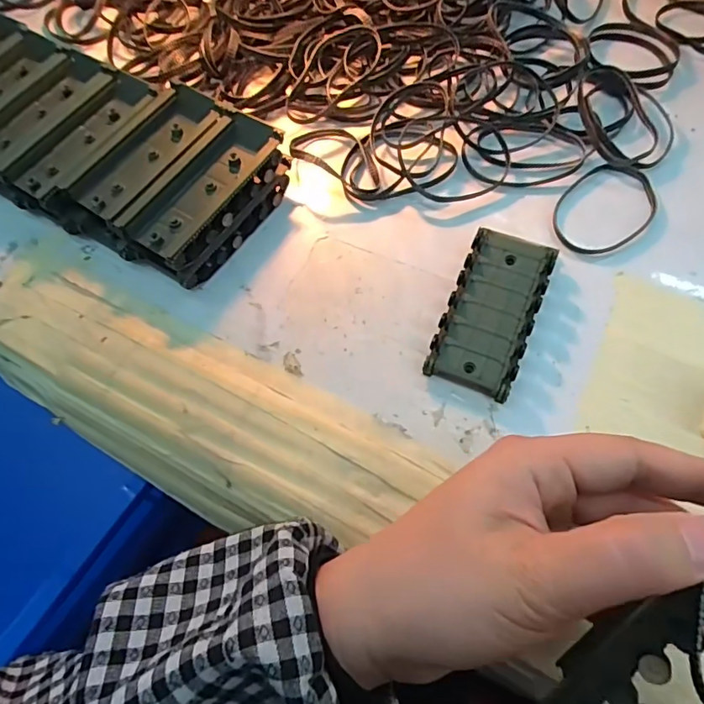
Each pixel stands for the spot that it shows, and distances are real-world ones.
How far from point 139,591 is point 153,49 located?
0.364 metres

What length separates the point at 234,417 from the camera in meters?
0.247

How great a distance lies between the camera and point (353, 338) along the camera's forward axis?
26.9 centimetres

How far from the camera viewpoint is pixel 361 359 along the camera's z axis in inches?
10.40

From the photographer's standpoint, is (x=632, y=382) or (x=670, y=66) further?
(x=670, y=66)

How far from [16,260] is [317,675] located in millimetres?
291

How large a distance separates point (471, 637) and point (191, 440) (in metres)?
0.156

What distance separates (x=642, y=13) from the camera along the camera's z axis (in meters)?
0.363

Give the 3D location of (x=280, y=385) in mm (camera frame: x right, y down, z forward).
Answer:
(-36, 17, 257)

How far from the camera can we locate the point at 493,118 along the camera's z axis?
12.47 inches

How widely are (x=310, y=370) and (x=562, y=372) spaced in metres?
0.126

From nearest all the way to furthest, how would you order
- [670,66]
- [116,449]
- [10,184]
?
[116,449] → [10,184] → [670,66]

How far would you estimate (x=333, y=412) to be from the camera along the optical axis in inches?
9.78

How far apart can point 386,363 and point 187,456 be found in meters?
0.108

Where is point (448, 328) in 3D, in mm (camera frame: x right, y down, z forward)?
(48, -12, 254)

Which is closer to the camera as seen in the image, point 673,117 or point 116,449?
point 116,449

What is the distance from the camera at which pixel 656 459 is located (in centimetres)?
17.5

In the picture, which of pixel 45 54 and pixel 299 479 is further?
pixel 45 54

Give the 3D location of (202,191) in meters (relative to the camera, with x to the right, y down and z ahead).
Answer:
(-0.084, -0.090, 0.286)

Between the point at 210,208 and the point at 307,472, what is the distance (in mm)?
152

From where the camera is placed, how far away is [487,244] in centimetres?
27.2

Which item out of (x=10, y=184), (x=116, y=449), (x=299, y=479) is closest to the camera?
(x=299, y=479)

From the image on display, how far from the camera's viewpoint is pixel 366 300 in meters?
0.278
